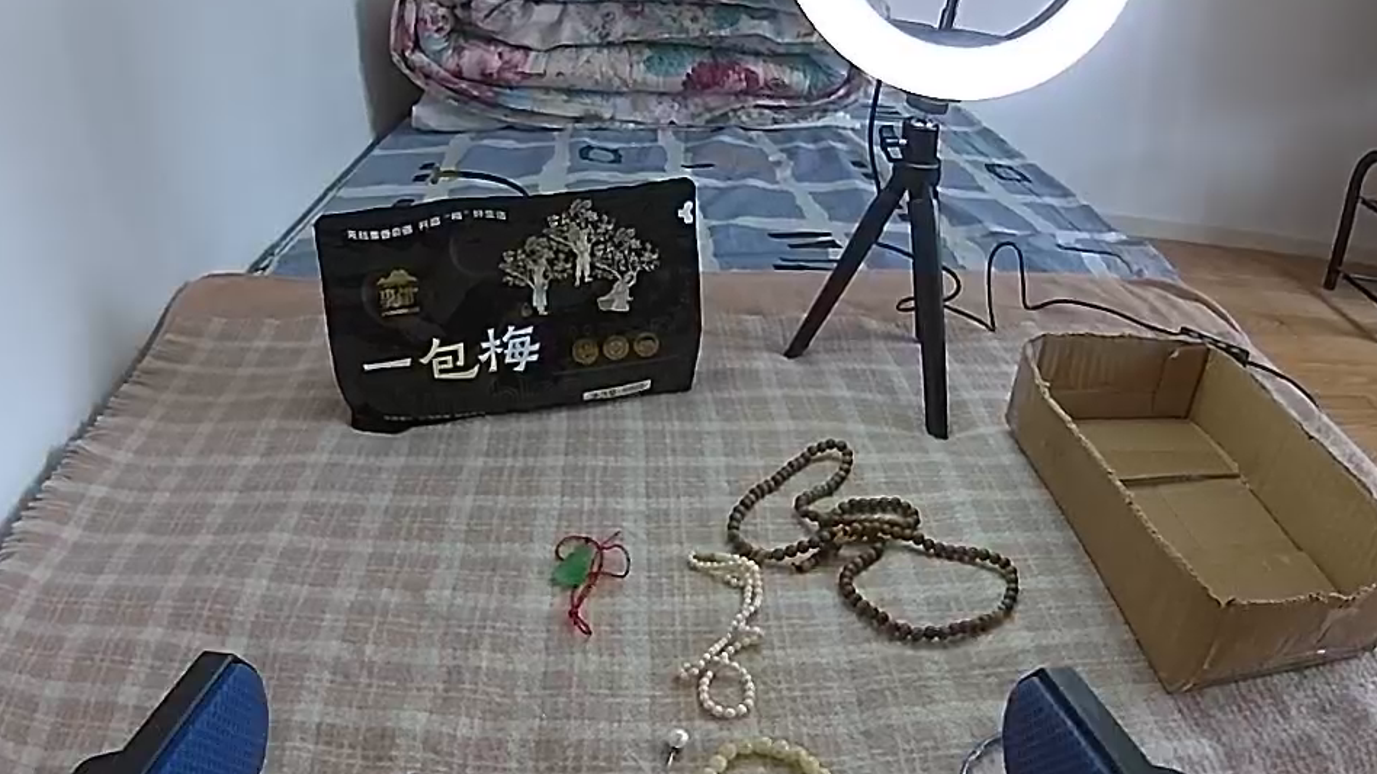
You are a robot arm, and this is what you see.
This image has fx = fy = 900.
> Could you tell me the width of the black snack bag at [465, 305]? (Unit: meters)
Somewhere near 0.139 m.
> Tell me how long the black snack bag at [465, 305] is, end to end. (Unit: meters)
around 0.235 m
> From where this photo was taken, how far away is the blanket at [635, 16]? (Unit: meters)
It's roughly 1.235 m from the lens.
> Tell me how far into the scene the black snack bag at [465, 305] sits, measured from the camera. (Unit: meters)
Its depth is about 0.547 m.
